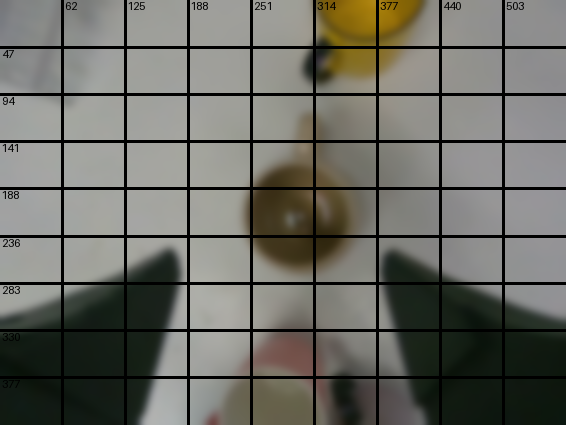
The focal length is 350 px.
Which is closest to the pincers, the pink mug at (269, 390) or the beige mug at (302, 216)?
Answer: the beige mug
